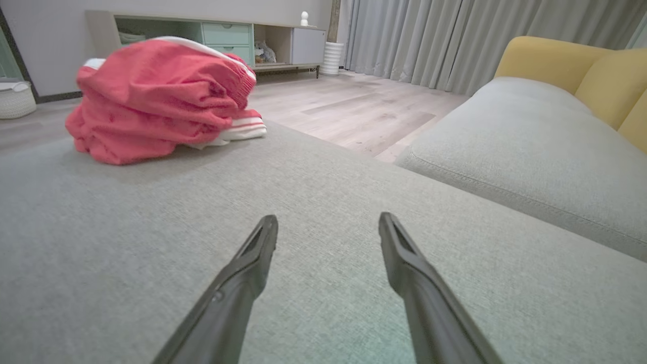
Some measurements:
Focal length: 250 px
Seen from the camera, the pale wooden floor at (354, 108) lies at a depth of 199 centimetres.
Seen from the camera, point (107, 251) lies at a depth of 17 centimetres.
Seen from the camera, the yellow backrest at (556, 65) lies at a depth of 187 centimetres.
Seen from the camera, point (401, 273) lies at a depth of 8 centimetres.
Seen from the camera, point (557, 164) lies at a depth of 44 centimetres.
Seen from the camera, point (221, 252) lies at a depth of 17 centimetres.
